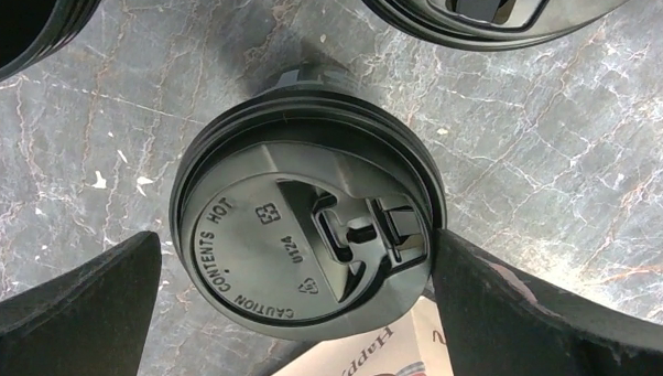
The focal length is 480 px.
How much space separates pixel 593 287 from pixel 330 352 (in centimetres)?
15.9

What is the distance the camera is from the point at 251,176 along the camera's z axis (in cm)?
13.2

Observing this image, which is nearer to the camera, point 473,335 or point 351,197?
point 473,335

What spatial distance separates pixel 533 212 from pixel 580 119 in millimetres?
55

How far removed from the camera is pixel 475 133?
23.9cm

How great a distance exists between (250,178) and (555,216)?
196 mm

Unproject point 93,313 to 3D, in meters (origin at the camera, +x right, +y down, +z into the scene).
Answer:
(-0.050, 0.026, 0.096)

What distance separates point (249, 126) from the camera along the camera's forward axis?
0.137 metres

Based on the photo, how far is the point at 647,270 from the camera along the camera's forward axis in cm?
28.4

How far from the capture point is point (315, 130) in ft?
0.442

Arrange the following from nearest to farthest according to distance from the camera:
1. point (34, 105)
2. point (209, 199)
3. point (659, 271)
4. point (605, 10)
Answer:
point (605, 10) → point (209, 199) → point (34, 105) → point (659, 271)

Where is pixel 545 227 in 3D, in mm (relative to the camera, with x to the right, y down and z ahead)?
(116, 22, 268)

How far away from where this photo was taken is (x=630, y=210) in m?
0.263

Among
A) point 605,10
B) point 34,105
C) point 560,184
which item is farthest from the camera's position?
point 560,184

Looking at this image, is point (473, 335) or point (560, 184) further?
point (560, 184)

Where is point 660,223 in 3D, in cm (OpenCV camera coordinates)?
(17.6, 1.9, 26.7)

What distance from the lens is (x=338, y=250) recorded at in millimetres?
147

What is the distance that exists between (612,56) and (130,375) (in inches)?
9.07

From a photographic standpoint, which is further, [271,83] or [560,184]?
[560,184]

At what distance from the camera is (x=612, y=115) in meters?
0.235

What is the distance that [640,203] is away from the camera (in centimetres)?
26.0

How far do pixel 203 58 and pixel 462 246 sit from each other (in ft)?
0.499

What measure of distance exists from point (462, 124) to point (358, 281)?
0.387ft
